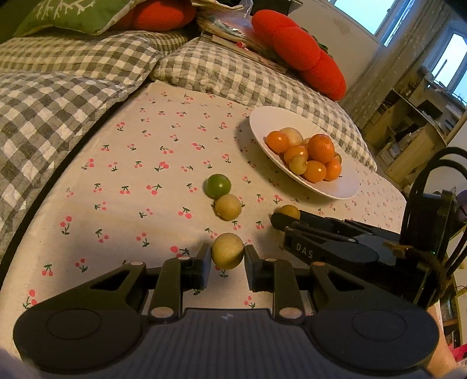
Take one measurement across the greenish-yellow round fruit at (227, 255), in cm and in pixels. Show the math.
True size ≈ 2.7 cm
Edge pixels: (227, 232), (227, 269)
Apparent size = 269 - 232 = 37 px
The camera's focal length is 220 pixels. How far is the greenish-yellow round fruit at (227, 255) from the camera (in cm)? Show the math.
Distance = focal length * true size / apparent size = 220 * 2.7 / 37 = 16.1 cm
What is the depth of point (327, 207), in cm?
31.6
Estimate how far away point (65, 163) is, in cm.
19.5
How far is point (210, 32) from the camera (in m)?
0.493
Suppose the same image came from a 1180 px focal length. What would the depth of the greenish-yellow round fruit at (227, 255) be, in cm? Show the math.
Distance = focal length * true size / apparent size = 1180 * 2.7 / 37 = 86.1 cm
